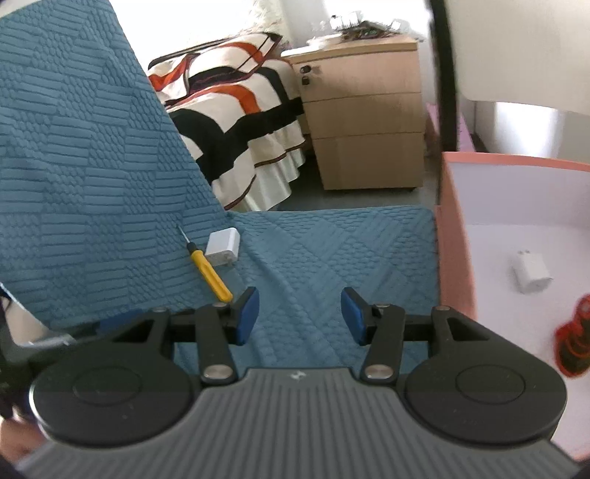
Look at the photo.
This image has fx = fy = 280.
Q: Identify the one closer to the camera: the striped bedspread or the white charger plug seen at <222, 250>.
A: The white charger plug is the nearer one.
Q: How wide is the white charger plug seen at <222, 250>, so I know how far to open the claw?
A: Around 5.5 centimetres across.
